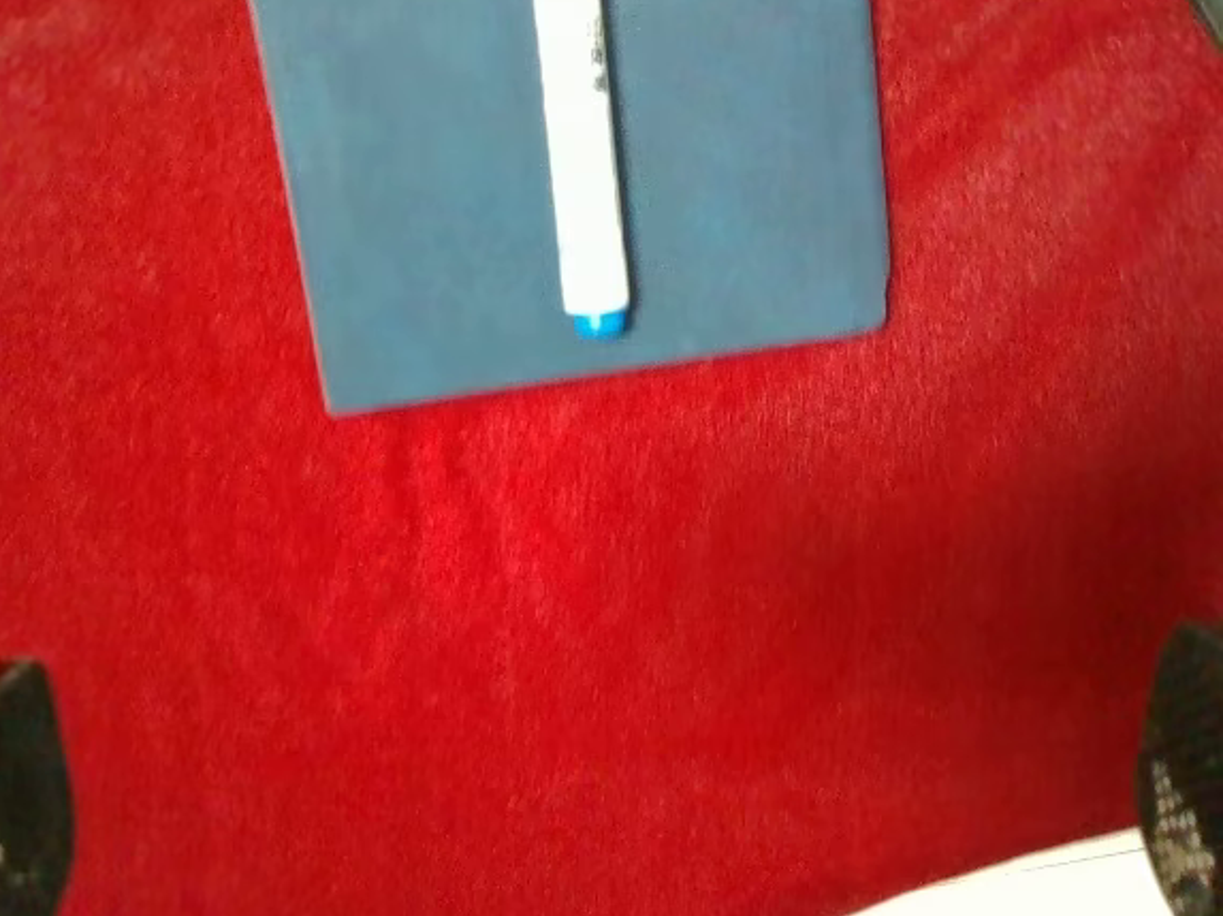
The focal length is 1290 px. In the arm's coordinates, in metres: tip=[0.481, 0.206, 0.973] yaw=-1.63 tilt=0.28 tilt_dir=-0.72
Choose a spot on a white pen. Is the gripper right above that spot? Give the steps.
White pen: pixel (594, 299)
Where the gripper would land: (417, 381)
Error right in the image: about 0.044 m
Error up in the image: about 0.023 m
Image right, in the arm's axes = (cos(yaw), sin(yaw)) = (cos(-1.63), sin(-1.63)) = (-0.059, -0.998)
Image up, in the arm's axes = (-sin(yaw), cos(yaw)) = (0.998, -0.059)
Move = error right * image right + error up * image up = 0.044 * (-0.059, -0.998) + 0.023 * (0.998, -0.059) = (0.020, -0.045) m
Target = tip + move = (0.481, 0.206) + (0.020, -0.045) = (0.501, 0.161) m
Length of the move = sqrt(0.020^2 + (-0.045)^2) = 0.049 m
Lined up (within 0.02 m)? 0.049 >= 0.02, so no
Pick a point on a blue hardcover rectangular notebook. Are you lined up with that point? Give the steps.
Blue hardcover rectangular notebook: pixel (395, 22)
Where the gripper would land: (417, 381)
Error right in the image: about -0.002 m
Error up in the image: about 0.089 m
Image right, in the arm's axes = (cos(yaw), sin(yaw)) = (cos(-1.63), sin(-1.63)) = (-0.059, -0.998)
Image up, in the arm's axes = (-sin(yaw), cos(yaw)) = (0.998, -0.059)
Move = error right * image right + error up * image up = -0.002 * (-0.059, -0.998) + 0.089 * (0.998, -0.059) = (0.089, -0.003) m
Target = tip + move = (0.481, 0.206) + (0.089, -0.003) = (0.570, 0.203) m
Length of the move = sqrt(0.089^2 + (-0.003)^2) = 0.089 m
Lined up (within 0.02 m)? 0.089 >= 0.02, so no
